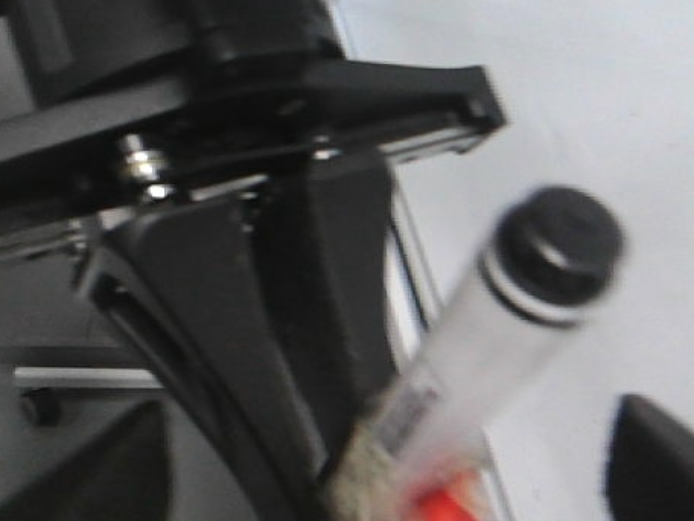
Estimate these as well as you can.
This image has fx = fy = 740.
**Question:** What's the distance to the point at column 66, row 194 from the camera position (millimetres)?
**Answer:** Approx. 142mm.

**Question:** Between the point at column 233, row 401 and the point at column 265, row 212, what's the distance (millimetres)?
**Answer:** Approx. 37mm.

**Question:** From the camera, how far is the point at column 233, row 401 (millimetres)?
**Answer:** Approx. 141mm.

**Question:** Find the distance between the point at column 265, row 212 and the camera. Use millimetres.
**Answer:** Approx. 149mm.

**Question:** Checking: how far is the point at column 219, row 332 from the point at column 122, row 140 (millimetres)?
**Answer:** Approx. 38mm.

**Question:** How far is the point at column 219, row 332 from where the picture was taken (millimetres)?
**Answer:** Approx. 138mm.

**Question:** How far back from the lens is the point at column 189, row 139 (millimetres)?
**Answer:** Approx. 146mm.

